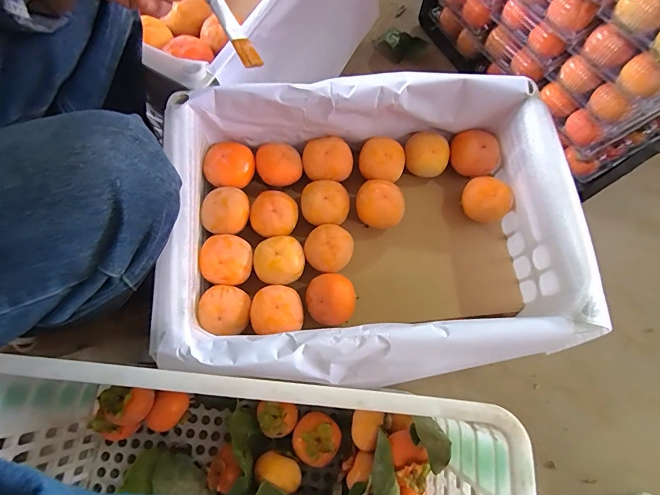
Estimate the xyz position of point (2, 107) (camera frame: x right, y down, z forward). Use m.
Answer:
(-0.304, -0.130, 0.345)

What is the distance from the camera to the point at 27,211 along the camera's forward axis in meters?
0.25

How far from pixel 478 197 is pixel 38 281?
447mm

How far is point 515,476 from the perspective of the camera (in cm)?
28.4

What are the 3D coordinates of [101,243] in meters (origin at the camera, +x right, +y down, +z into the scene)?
(-0.169, -0.003, 0.275)

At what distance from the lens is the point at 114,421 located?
1.497 ft

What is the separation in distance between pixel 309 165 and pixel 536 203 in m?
0.27

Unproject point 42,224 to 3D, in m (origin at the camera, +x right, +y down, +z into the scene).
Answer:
(-0.197, -0.016, 0.256)

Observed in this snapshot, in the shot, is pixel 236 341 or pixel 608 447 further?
pixel 608 447

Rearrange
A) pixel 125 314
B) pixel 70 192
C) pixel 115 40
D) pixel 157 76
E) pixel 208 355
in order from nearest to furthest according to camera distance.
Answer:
pixel 70 192
pixel 208 355
pixel 115 40
pixel 157 76
pixel 125 314

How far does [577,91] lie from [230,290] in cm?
57.2

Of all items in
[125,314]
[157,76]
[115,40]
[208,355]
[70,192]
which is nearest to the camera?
[70,192]

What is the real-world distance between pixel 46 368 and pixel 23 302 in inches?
2.25

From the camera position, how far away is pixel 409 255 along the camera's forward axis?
474 millimetres

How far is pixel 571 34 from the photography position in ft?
1.69

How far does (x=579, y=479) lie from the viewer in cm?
51.9

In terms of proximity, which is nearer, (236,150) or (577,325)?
(577,325)

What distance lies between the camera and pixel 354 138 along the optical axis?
0.49 meters

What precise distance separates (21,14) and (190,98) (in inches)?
6.23

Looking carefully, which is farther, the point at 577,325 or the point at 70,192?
the point at 577,325

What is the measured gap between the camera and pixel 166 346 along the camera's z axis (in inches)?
12.73

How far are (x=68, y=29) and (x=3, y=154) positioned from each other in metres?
0.14

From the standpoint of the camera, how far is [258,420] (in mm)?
493
